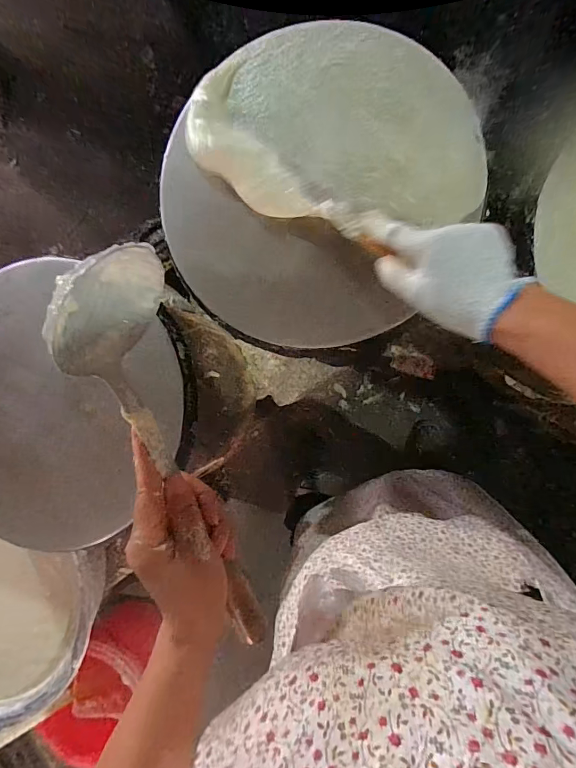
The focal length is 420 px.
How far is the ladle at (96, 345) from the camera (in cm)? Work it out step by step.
Endpoints: (134, 243), (248, 644)
Real size ~ 32.8 cm
Size in pixels = sqrt((248 - 134)**2 + (644 - 243)**2) = 417 px
Depth = focal length * real size / size in pixels = 420 * 32.8 / 417 = 33.0 cm
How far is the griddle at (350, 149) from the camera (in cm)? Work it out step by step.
Endpoints: (159, 184), (487, 184)
Real size ~ 38.0 cm
Size in pixels = 487 - 159 = 328 px
Depth = focal length * real size / size in pixels = 420 * 38.0 / 328 = 48.7 cm
